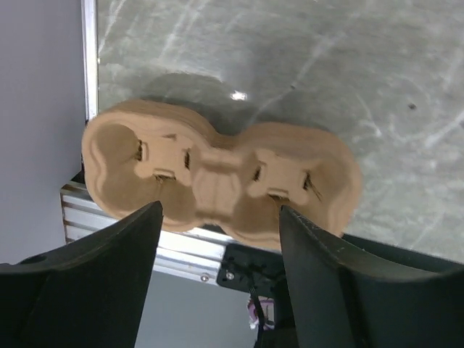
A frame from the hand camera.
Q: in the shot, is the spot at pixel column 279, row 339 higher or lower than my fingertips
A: Lower.
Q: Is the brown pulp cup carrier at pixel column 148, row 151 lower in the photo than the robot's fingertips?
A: No.
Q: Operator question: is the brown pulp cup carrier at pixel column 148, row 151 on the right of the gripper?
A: No.
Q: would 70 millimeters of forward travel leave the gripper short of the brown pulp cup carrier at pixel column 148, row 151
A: Yes.
